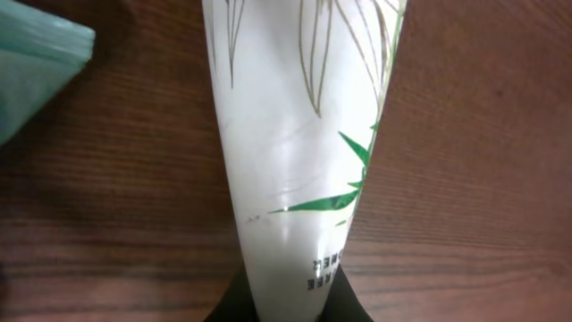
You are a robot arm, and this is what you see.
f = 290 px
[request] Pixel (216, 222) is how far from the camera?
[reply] 100 mm from the camera.
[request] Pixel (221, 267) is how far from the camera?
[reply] 103 mm from the camera.
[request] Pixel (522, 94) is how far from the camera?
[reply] 182 mm from the camera.
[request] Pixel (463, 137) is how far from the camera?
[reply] 159 mm from the camera.
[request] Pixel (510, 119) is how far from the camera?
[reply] 180 mm from the camera.
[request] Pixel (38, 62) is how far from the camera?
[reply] 62 mm from the camera.
